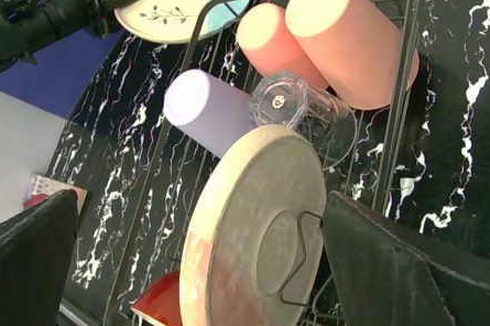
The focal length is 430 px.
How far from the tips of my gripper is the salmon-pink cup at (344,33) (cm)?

25.8 cm from the fingertips.

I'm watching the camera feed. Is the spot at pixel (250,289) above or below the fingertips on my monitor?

In the photo, the spot at pixel (250,289) is below the fingertips.

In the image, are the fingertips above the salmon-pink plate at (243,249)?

Yes.

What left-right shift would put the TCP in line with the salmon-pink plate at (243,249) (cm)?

Should be 3.3 cm to the right.

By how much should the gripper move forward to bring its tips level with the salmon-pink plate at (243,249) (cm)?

6.0 cm along the approach axis.

